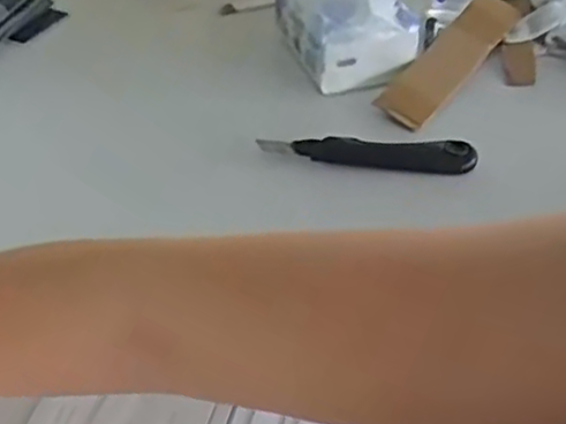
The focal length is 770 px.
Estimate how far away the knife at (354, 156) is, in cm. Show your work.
Opposite edges: (262, 149), (477, 155)
Real span across the line of sight: about 18.7 cm
Apparent span = sqrt((477 - 262)^2 + (155 - 149)^2) = 215 px
Depth = focal length * real span / apparent span = 770 * 18.7 / 215 = 67.0 cm
